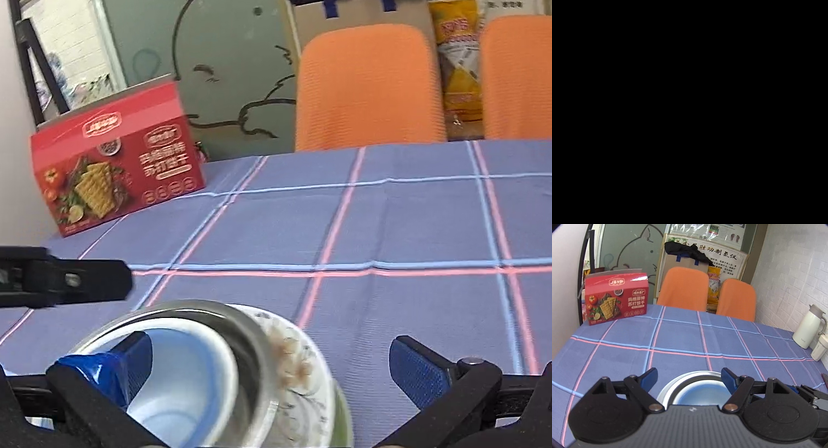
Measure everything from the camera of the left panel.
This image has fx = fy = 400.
The depth at the spot at (86,27) is 163.8 cm.
Along the optical axis, the spot at (254,75) is offset behind the flowered plate seen at (304,368) by 135.8 cm.
The direct distance between the flowered plate seen at (304,368) and the counter seen at (440,238) works out to 21.3 cm.
From the camera's viewpoint, the farther of the steel bowl seen at (246,346) and the counter seen at (440,238) is the counter.
The image puts the spot at (477,274) at a depth of 28.8 cm.
